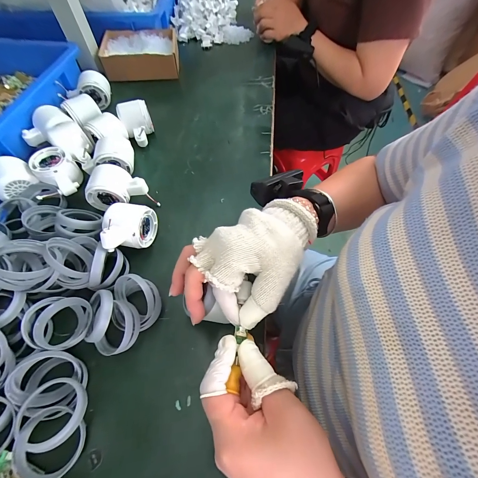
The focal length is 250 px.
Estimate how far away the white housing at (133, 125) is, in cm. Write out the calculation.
Opposite edges: (128, 101), (144, 147)
Physical span ≈ 9.0 cm
Span in the image = √((144 − 128)² + (147 − 101)²) = 49 px
Distance = focal length × physical span / span in the image = 250 × 9.0 / 49 = 45.9 cm
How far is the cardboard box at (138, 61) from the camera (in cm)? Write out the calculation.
Opposite edges: (98, 56), (178, 52)
Physical span ≈ 19.0 cm
Span in the image = √((178 − 98)² + (56 − 52)²) = 80 px
Distance = focal length × physical span / span in the image = 250 × 19.0 / 80 = 59.4 cm
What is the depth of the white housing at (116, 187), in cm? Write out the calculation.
Opposite edges: (85, 188), (148, 188)
Physical span ≈ 9.7 cm
Span in the image = 148 − 85 = 63 px
Distance = focal length × physical span / span in the image = 250 × 9.7 / 63 = 38.5 cm
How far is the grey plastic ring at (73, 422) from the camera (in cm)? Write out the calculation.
Opposite edges: (85, 389), (26, 450)
Physical span ≈ 8.5 cm
Span in the image = √((85 − 26)² + (450 − 389)²) = 85 px
Distance = focal length × physical span / span in the image = 250 × 8.5 / 85 = 25.0 cm
